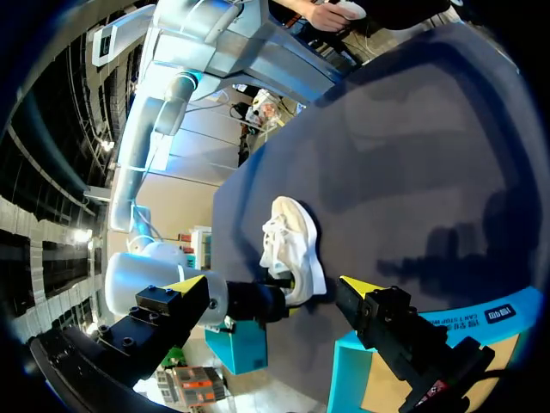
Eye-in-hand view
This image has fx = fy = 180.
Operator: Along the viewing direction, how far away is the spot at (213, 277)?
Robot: Around 26.0 centimeters.
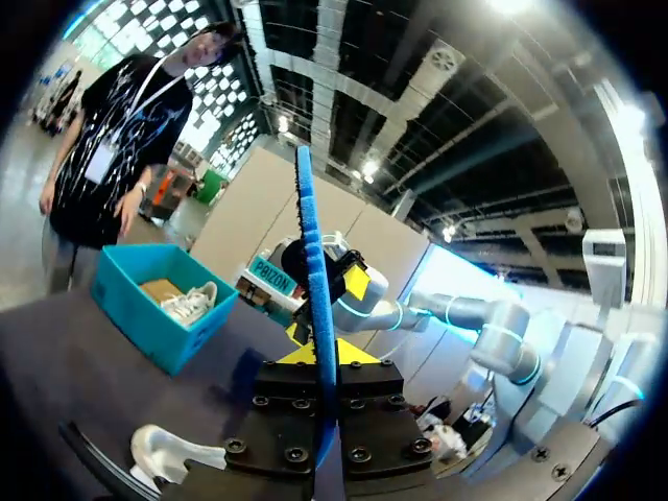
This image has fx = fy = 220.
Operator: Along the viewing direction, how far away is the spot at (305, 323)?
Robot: Around 30.7 centimeters.
